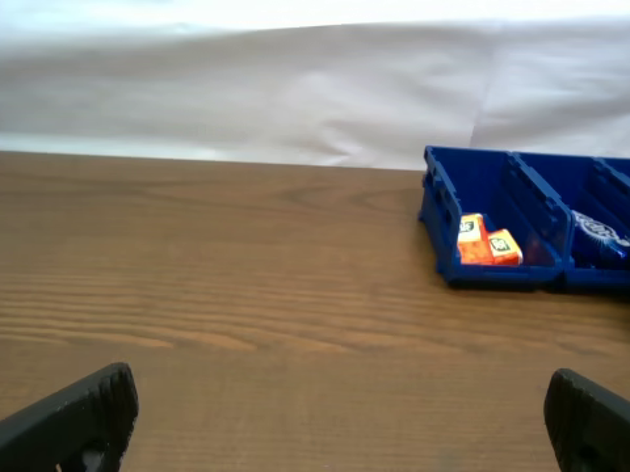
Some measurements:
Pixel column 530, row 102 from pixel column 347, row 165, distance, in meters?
0.259 m

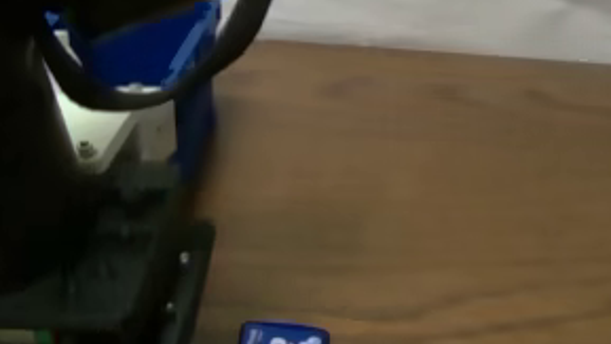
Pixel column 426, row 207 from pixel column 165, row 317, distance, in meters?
0.233 m

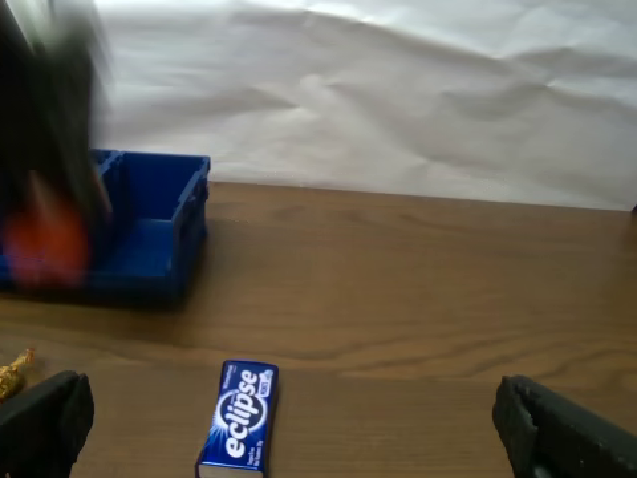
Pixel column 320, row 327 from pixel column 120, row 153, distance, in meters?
0.271 m

